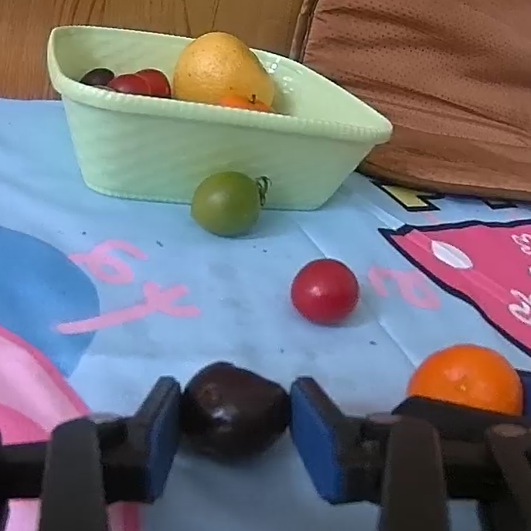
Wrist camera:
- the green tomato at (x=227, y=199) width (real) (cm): 2.9
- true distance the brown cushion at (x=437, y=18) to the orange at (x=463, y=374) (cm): 39.9
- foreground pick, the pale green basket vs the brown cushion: pale green basket
